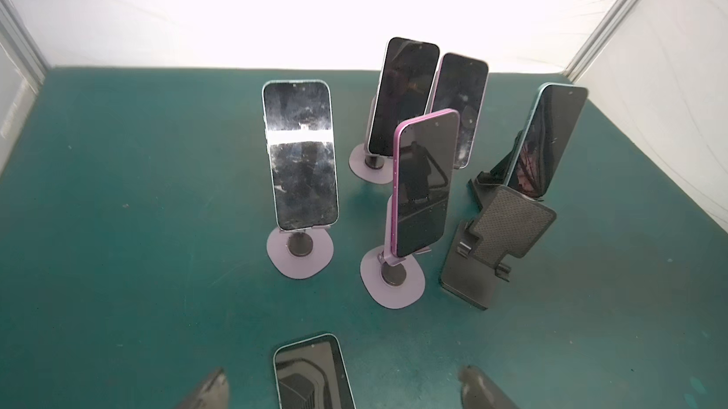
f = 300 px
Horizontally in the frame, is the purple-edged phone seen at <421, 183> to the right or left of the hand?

right

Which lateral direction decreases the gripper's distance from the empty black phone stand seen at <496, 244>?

right

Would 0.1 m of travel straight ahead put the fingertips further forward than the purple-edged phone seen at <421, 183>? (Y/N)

N

